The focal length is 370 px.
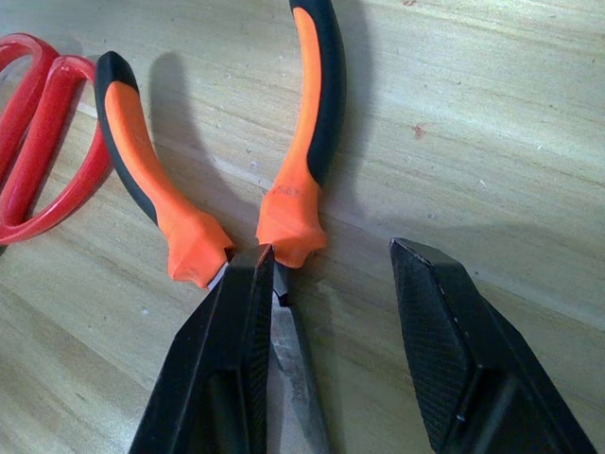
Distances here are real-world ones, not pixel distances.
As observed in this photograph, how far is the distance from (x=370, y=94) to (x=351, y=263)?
0.054 metres

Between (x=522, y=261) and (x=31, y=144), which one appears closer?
(x=522, y=261)

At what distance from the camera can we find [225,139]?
0.435ft

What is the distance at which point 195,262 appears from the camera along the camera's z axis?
11.2 cm

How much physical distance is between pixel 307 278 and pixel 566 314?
0.068 meters

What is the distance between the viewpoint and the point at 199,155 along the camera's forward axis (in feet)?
0.442

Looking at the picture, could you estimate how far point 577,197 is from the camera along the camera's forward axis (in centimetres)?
9.6

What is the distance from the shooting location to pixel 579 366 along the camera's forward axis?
9.0cm

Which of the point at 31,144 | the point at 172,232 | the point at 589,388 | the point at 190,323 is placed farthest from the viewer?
the point at 31,144

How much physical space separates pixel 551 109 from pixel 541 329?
0.059 metres

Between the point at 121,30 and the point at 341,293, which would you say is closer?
the point at 341,293

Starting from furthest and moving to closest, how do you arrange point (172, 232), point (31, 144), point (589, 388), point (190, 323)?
point (31, 144) → point (172, 232) → point (589, 388) → point (190, 323)

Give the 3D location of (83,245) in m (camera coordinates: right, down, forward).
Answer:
(-0.083, 0.008, 0.146)

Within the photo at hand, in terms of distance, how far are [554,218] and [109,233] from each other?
147 millimetres

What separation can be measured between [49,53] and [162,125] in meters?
0.068

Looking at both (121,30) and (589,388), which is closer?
(589,388)

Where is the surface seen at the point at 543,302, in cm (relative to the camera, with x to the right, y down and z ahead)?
(6.3, 2.0, 9.5)

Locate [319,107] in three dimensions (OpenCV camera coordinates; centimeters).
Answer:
(0.7, -3.6, 11.3)

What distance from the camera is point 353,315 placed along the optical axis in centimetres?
10.7

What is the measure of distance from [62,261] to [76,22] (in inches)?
4.16

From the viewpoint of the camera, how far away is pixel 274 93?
0.129 metres

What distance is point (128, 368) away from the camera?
5.16 inches

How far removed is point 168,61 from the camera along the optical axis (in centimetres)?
14.7
